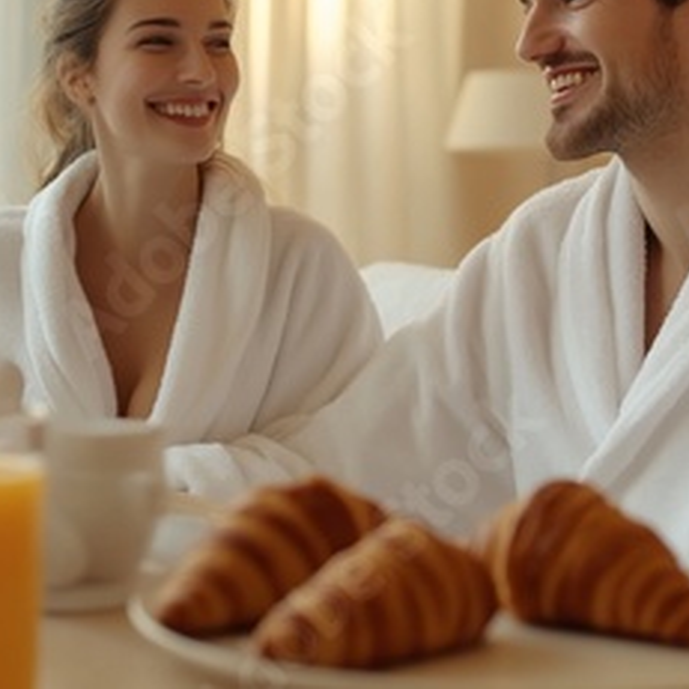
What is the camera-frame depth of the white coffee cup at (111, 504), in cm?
90.2
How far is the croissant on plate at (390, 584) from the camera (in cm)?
75.0
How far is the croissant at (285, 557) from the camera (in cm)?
80.1
